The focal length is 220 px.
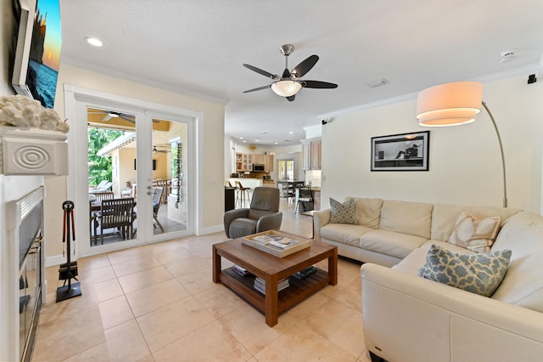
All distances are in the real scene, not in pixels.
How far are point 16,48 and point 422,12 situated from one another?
9.90 ft

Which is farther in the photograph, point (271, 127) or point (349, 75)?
point (271, 127)

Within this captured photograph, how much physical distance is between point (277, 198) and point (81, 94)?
3.36 m

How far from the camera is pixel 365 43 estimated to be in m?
2.56

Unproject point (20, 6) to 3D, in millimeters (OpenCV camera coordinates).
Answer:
(-1305, -908, 1150)

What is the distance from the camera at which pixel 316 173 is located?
23.8ft

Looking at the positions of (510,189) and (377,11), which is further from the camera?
(510,189)

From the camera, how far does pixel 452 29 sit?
90.4 inches

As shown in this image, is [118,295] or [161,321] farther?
[118,295]

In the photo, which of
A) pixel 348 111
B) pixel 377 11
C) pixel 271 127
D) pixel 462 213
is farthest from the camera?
pixel 271 127

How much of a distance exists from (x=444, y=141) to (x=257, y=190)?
3475 millimetres

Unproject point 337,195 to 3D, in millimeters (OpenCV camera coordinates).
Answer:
(1601, 341, 5379)

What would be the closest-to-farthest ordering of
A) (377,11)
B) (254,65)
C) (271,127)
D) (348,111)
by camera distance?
(377,11)
(254,65)
(348,111)
(271,127)

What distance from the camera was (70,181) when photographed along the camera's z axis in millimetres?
3000

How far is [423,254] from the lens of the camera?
85.9 inches

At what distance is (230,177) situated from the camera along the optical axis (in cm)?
1005

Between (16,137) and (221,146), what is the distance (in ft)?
12.4

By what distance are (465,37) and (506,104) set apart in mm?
1703

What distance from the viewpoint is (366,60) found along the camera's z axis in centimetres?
295

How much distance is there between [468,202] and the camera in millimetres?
3650

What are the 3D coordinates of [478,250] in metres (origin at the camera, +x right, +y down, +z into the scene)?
(1.99, 0.67, 2.13)

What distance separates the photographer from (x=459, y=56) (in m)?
2.84

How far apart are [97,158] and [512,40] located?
18.3ft
